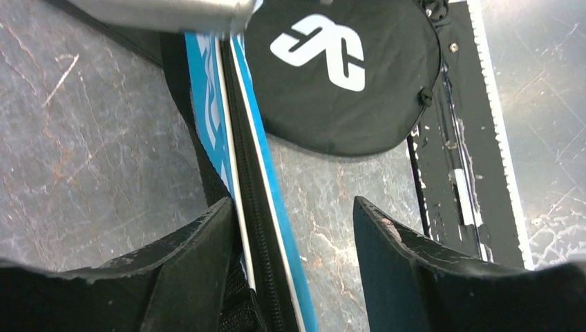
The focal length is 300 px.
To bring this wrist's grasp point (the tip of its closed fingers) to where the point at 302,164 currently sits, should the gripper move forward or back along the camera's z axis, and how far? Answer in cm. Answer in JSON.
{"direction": "forward", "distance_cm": 20.5}

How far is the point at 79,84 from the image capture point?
1.100ft

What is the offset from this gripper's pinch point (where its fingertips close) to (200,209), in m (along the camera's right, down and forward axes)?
(-0.108, 0.029, 0.189)

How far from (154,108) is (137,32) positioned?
0.08 meters

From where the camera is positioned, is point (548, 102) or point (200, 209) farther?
point (548, 102)

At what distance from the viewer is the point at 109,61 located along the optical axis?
13.41 inches

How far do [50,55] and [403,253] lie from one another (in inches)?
16.78

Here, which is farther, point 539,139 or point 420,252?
point 539,139

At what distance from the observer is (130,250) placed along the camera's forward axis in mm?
327

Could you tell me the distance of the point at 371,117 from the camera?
13.33 inches

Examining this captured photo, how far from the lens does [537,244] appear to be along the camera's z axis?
1.229ft

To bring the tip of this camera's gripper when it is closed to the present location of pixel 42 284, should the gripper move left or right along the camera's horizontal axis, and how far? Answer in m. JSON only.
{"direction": "left", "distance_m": 0.032}

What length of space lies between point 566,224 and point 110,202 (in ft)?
1.82

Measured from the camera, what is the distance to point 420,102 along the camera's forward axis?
13.55 inches

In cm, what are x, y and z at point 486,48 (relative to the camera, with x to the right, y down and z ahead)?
(24.9, -15.6, 38.9)

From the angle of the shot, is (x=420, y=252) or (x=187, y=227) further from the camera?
(x=187, y=227)

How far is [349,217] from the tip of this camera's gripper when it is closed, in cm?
22.0

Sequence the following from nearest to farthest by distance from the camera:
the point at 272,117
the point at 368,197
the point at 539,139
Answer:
the point at 272,117
the point at 368,197
the point at 539,139

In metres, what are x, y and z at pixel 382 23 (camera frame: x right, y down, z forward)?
(0.098, -0.165, 0.343)

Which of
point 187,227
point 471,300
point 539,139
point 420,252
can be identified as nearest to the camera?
point 471,300

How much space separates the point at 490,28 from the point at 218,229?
0.45 m

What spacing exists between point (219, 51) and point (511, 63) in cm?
40.5

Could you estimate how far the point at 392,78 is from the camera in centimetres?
34.1

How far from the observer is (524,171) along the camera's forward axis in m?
0.38

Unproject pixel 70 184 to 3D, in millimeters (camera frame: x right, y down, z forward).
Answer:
(-251, 19, 326)

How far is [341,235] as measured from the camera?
353 millimetres

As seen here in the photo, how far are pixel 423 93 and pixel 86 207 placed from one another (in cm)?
39.6
